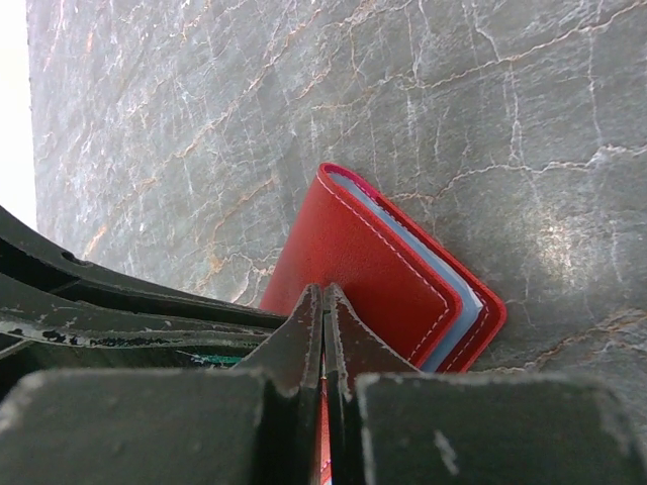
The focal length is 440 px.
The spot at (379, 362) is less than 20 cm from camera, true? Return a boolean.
True
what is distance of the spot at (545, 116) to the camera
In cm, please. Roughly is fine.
11 cm.
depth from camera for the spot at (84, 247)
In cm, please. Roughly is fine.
42 cm.
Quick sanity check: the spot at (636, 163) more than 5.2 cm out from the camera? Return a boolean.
True
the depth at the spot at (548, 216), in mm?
112 mm.
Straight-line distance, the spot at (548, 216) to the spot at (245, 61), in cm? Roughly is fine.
16 cm.
